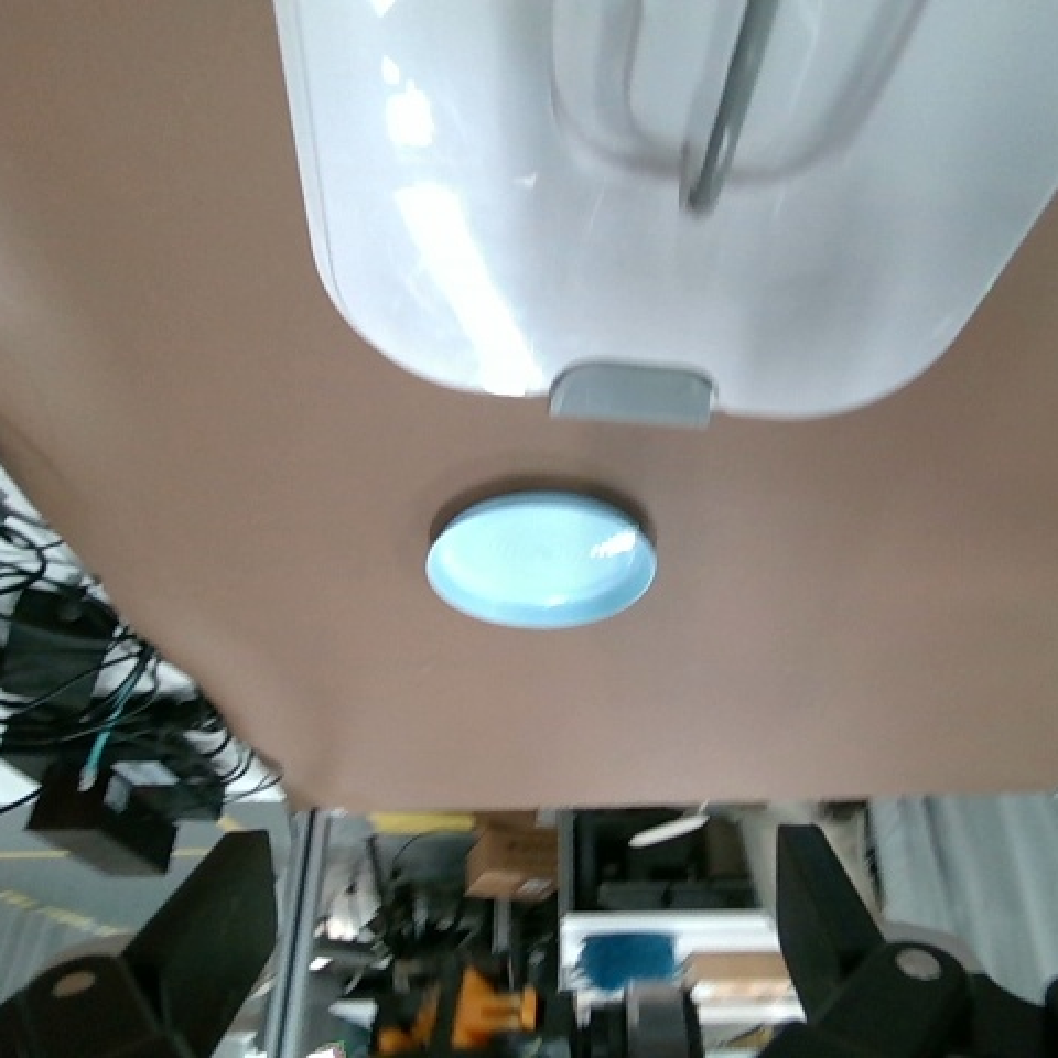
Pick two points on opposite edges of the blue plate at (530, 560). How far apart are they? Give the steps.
True span ≈ 18.3 cm
Edge pixels: (428, 559), (655, 559)
Apparent span = 655 − 428 = 227 px
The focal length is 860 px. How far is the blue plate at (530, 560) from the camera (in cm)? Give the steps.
Distance from the camera = focal length × true span ÷ apparent span = 860 × 18.3 ÷ 227 = 69.3 cm
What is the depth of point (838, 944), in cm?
11.3
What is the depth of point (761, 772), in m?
1.168
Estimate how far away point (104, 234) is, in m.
0.447
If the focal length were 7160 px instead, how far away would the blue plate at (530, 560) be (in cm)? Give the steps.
Distance from the camera = focal length × true span ÷ apparent span = 7160 × 18.3 ÷ 227 = 577.2 cm
